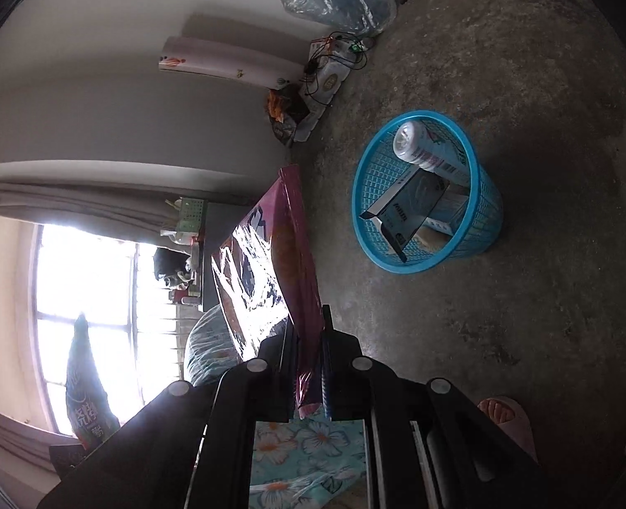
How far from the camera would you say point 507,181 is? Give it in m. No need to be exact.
0.36 m.
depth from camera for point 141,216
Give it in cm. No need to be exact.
127 cm.
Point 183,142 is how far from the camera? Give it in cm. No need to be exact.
108 cm.
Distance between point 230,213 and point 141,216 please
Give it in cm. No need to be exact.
60 cm.
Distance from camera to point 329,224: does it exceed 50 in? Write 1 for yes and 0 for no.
0
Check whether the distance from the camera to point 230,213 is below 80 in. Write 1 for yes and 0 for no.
1
